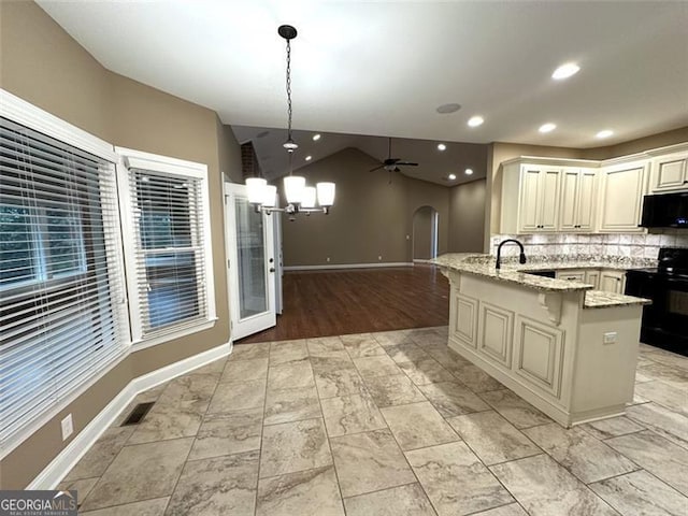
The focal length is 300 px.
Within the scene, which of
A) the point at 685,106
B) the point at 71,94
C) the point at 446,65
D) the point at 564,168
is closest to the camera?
the point at 71,94

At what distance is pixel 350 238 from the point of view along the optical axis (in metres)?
10.6

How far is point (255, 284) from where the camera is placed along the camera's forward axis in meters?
4.32

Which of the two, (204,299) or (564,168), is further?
(564,168)

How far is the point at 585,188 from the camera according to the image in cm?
455

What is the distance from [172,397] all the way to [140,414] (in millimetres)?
266

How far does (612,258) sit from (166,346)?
20.6ft

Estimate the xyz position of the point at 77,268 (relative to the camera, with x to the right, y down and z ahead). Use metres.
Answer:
(-1.83, 0.07, 2.06)

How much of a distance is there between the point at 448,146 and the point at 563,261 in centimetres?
415

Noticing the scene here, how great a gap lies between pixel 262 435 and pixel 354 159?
31.3ft

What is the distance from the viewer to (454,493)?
65.8 inches

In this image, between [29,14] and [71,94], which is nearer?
[29,14]

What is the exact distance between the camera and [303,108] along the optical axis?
3285 millimetres

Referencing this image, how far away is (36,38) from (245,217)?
8.23 ft

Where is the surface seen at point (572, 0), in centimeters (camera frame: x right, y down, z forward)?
(130, -147, 171)

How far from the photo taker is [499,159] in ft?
15.3

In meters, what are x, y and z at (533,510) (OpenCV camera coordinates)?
(0.99, 1.32, 1.56)

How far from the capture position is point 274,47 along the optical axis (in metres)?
2.14

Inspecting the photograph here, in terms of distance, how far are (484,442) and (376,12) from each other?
9.39 feet

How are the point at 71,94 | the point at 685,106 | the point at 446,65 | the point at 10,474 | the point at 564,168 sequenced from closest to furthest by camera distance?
the point at 10,474
the point at 71,94
the point at 446,65
the point at 685,106
the point at 564,168

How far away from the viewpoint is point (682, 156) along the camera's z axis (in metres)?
3.52

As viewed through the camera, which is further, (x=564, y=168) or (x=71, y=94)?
(x=564, y=168)

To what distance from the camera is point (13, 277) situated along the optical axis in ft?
5.08
